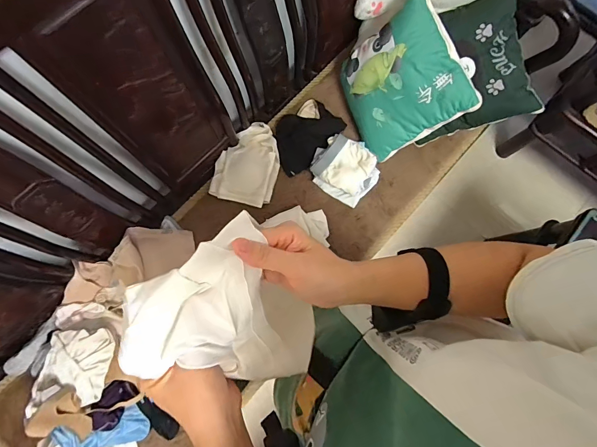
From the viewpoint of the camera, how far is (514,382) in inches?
8.77

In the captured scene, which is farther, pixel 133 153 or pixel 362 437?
pixel 133 153

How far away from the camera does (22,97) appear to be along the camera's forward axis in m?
0.520

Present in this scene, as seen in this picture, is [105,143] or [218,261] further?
[105,143]

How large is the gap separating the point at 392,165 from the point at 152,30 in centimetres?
73.1

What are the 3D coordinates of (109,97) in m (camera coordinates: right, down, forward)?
(-0.355, -0.238, 0.624)

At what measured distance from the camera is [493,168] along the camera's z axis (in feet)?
5.090

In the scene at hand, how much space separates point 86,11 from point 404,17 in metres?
0.743

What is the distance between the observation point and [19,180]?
60.7 centimetres

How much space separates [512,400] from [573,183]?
1585 millimetres

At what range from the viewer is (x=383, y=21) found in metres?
0.978

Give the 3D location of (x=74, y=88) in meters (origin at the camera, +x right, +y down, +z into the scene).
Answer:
(-0.382, -0.231, 0.562)

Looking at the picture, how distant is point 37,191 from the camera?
64.0cm

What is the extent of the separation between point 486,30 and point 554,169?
84.6cm

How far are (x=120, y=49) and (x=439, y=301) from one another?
0.628m

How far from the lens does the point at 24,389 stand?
89.8cm

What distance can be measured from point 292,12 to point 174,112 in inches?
15.15

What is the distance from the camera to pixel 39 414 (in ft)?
2.622

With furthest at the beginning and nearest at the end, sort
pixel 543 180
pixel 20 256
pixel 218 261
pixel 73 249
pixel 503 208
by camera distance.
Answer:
pixel 503 208 → pixel 543 180 → pixel 73 249 → pixel 20 256 → pixel 218 261

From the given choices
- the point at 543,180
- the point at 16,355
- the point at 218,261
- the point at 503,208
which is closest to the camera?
the point at 218,261

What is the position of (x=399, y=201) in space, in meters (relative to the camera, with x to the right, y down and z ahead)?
(0.296, -0.069, 1.026)

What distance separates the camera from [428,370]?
279 millimetres

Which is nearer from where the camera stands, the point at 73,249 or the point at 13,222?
the point at 13,222
